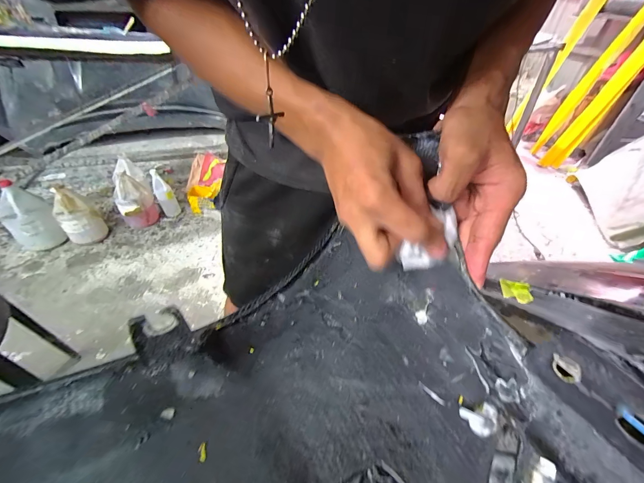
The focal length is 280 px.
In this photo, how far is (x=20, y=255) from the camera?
1.291 meters

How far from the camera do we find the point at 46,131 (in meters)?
1.884

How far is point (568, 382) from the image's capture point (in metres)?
0.146

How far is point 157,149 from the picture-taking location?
2.100 m

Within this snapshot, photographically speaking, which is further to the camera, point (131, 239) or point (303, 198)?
point (131, 239)

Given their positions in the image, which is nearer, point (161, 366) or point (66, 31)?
point (161, 366)

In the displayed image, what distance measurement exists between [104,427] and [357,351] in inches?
7.45

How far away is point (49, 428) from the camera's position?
19.1cm

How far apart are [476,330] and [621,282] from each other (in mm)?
425

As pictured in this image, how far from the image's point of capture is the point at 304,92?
0.789 feet

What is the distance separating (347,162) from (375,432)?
198 mm

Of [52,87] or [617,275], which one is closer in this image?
[617,275]

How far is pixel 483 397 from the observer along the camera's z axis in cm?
19.1

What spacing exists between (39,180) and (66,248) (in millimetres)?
794

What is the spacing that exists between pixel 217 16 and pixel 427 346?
1.100 feet

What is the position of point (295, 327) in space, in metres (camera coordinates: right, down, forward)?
(-0.025, 0.080, 0.259)

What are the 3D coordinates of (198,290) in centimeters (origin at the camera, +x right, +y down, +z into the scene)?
(-53.1, 21.1, 119.7)

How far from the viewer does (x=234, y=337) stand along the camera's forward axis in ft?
0.841

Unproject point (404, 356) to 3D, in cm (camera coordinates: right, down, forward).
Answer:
(6.6, 9.2, 22.1)

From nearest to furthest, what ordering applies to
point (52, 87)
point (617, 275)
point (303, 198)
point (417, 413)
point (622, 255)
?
point (417, 413) < point (303, 198) < point (617, 275) < point (622, 255) < point (52, 87)

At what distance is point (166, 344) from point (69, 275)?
143.6cm

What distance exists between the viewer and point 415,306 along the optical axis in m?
0.239

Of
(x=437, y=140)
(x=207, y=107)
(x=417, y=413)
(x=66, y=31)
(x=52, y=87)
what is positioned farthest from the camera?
(x=207, y=107)
